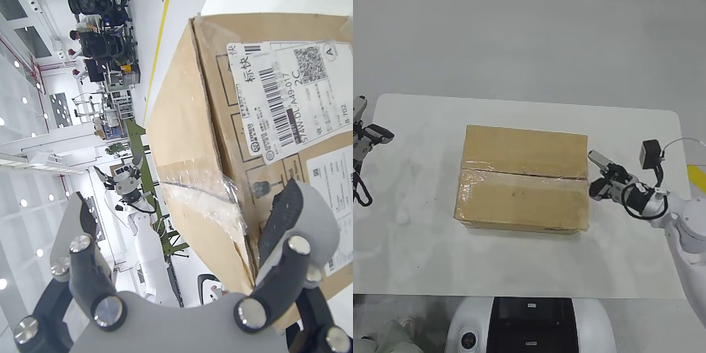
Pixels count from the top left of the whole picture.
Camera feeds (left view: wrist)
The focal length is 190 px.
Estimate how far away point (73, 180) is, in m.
7.03
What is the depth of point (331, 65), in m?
0.14
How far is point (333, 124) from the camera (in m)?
0.14
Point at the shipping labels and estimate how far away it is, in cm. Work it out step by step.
Location: (297, 99)
Edges: (288, 41), (310, 146)
Size in the image = √((310 - 288)² + (146 - 41)²) = 107 px
Physical size ≈ 7.7 cm
Depth = focal length · physical size / size in the image = 190 · 7.7 / 107 = 13.7 cm
